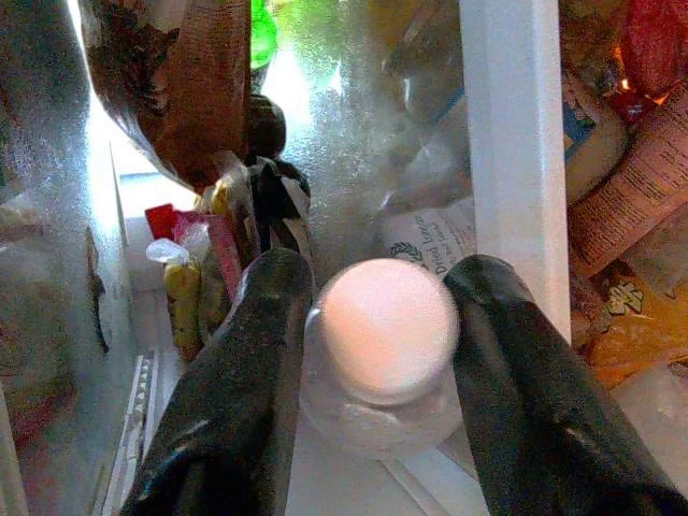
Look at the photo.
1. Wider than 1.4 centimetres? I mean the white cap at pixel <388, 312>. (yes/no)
Yes
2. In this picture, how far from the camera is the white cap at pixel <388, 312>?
The white cap at pixel <388, 312> sits about 0.090 metres away.
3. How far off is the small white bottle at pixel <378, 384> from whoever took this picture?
The depth is 0.087 metres.
